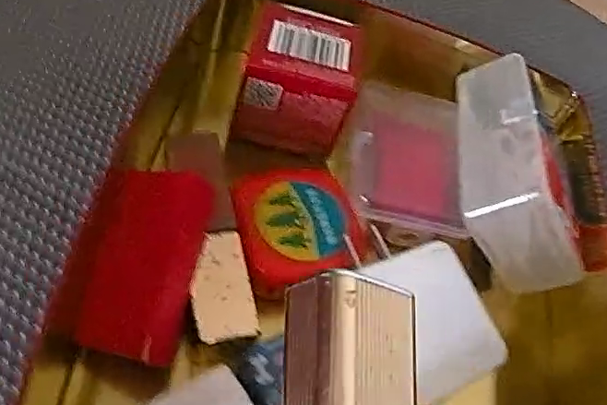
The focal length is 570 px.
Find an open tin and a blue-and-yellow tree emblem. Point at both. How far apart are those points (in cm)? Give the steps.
Open tin: pixel (543, 373), depth ≈ 22.4 cm
Blue-and-yellow tree emblem: pixel (299, 225), depth ≈ 20.6 cm
Gap across the image ≈ 11.5 cm
Depth gap = 22.4 − 20.6 = 1.8 cm
Total distance = √(gap across the image² + depth gap²) = √(11.5² + 1.8²) = 11.6 cm
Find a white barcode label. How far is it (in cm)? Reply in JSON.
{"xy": [309, 44], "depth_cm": 21.3}
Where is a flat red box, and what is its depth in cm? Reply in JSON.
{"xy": [137, 271], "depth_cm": 17.3}
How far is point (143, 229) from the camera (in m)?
0.18
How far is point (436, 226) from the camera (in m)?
0.22
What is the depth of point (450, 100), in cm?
26.7
